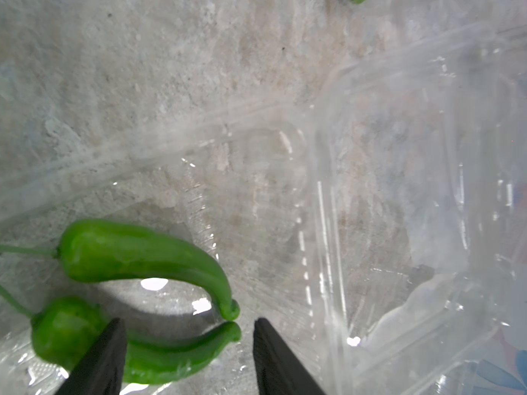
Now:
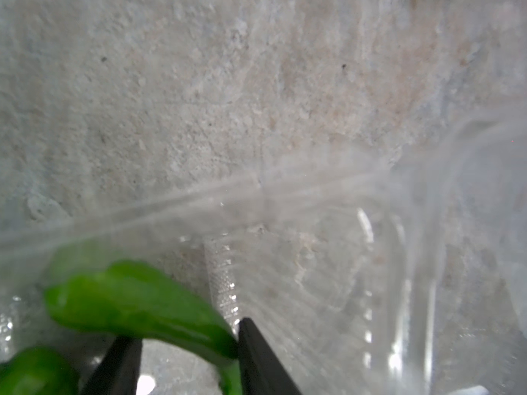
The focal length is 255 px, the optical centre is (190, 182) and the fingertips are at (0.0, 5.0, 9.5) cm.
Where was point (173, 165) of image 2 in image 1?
[161, 107]
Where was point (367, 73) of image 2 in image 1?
[299, 56]
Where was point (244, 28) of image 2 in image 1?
[213, 8]
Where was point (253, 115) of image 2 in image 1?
[220, 76]
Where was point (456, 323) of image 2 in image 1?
[368, 259]
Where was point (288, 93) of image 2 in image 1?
[245, 63]
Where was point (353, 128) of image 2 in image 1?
[291, 96]
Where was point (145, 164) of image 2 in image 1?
[139, 103]
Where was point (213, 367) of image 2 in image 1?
[202, 288]
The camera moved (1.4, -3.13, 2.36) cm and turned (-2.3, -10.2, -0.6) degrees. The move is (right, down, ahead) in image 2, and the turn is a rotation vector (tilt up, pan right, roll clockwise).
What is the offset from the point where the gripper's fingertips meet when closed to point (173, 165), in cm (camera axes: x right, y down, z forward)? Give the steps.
Same point in image 1: (161, 107)
Lens distortion: small
Corrected for the turn = (161, 107) rotated by (2.3, 10.2, 0.6) degrees = (207, 96)
Disparity in y = 96 − 165 = -69 px
Pixels from centre = 96 − 182 = -86 px
Depth = (focal length × move down − pixels from centre × move ahead) ÷ disparity = (255 × (-3.13) − (-86) × 2.36) ÷ (-69) = (-798.15 − (-202.96)) ÷ (-69) = -595.19 ÷ (-69) = 8.6 cm
Right of the camera = (x − centre x) × depth ÷ focal length = (173 − 190) × 8.6 ÷ 255 = -0.6 cm
Down from the camera = (y − centre y) × depth ÷ focal length = (165 − 182) × 8.6 ÷ 255 = -0.6 cm
From the fingertips = (right, down, depth) − fingertips = (-0.6, -0.6, 8.6) − (0.0, 5.0, 9.5) = (-0.6, -5.6, -0.9) cm
Between the fingers? no
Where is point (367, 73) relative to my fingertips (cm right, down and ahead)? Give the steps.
Same point in image 1: (299, 56)
Lens distortion: small, but non-square pixels can throw off triangulation
Depth ≈ 11.4 cm
Right of the camera ≈ 8.0 cm
Down from the camera ≈ -4.6 cm
From the fingertips = (right, down, depth) − fingertips = (8.0, -4.6, 11.4) − (0.0, 5.0, 9.5) = (8.0, -9.6, 1.9) cm
Between the fingers? no
